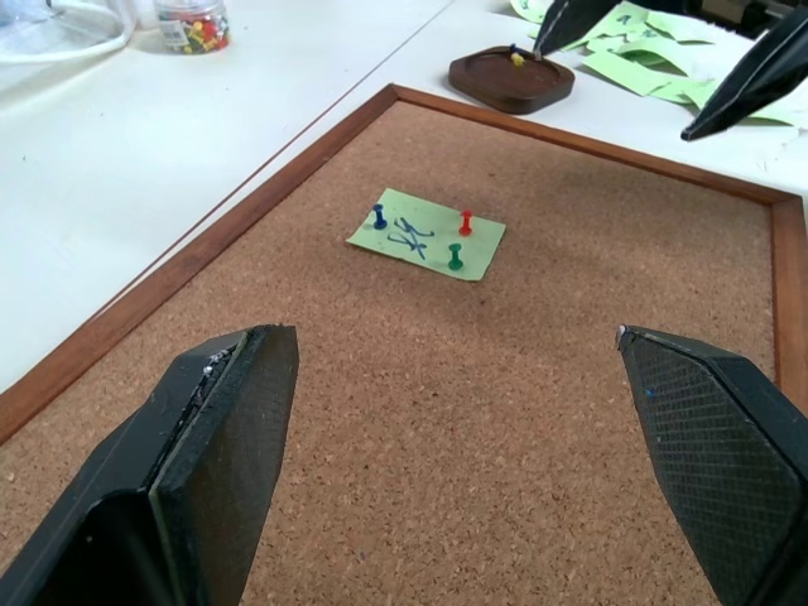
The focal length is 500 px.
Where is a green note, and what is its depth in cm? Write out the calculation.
Pixel: (419, 234)
Edges: (368, 216), (492, 255)
Apparent span = sqrt((492 - 368)**2 + (255 - 216)**2) = 130 px
Physical span ~ 7.2 cm
Depth = focal length * physical span / apparent span = 500 * 7.2 / 130 = 27.7 cm
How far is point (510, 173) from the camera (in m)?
0.32
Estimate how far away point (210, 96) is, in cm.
38.1
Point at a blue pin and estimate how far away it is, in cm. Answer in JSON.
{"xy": [380, 224], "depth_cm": 27.1}
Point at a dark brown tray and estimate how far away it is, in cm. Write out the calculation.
Pixel: (486, 75)
Edges: (460, 58), (559, 100)
Apparent span = sqrt((559 - 460)**2 + (100 - 58)**2) = 108 px
Physical span ~ 9.3 cm
Depth = focal length * physical span / apparent span = 500 * 9.3 / 108 = 43.1 cm
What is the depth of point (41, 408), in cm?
18.8
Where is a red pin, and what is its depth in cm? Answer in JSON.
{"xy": [463, 230], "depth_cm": 27.2}
